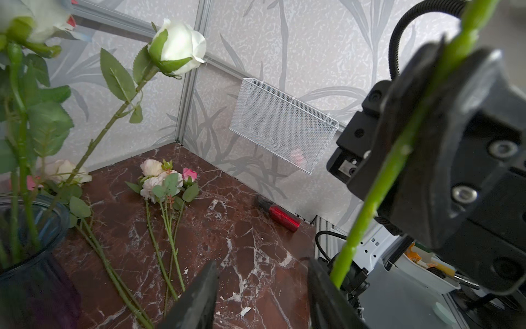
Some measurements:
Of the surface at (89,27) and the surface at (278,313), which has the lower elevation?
The surface at (278,313) is lower.
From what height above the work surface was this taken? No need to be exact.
It's 447 millimetres up.
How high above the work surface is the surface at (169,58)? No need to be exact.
Its height is 405 millimetres.
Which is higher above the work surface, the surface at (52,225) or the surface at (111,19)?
It's the surface at (111,19).
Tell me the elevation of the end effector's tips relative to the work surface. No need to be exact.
I'd estimate 363 millimetres.
